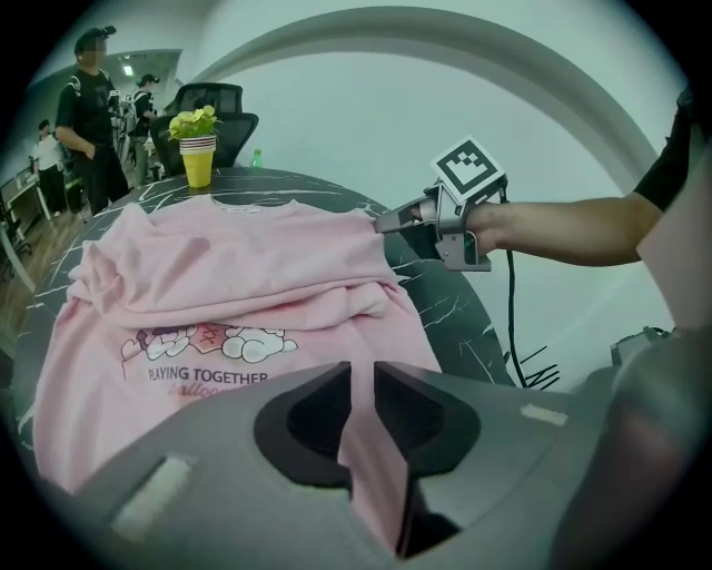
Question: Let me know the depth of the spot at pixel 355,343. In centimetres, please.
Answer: 14.1 cm

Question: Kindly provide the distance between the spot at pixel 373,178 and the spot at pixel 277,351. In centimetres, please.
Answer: 80.2 cm

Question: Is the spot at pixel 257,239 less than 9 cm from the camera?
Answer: no

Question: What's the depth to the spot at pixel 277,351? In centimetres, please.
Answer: 11.6 cm

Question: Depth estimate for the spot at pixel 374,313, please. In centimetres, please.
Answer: 16.4 cm

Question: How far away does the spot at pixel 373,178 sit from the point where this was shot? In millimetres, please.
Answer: 709 mm

